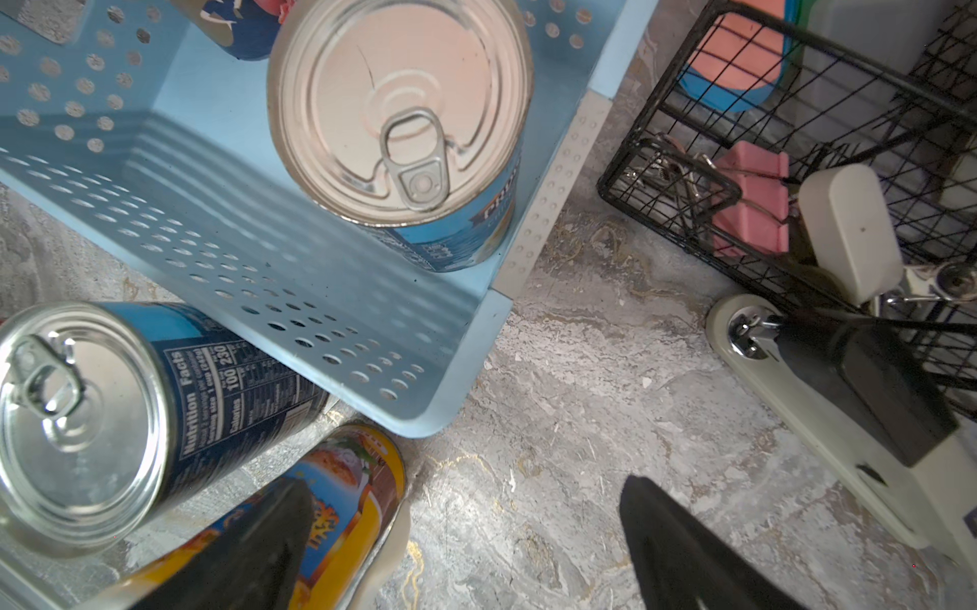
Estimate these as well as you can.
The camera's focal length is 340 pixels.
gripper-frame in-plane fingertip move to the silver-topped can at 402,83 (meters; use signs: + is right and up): -0.02, 0.10
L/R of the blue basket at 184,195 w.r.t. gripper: left
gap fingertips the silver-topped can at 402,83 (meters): 0.12
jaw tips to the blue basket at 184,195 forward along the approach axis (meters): 0.18
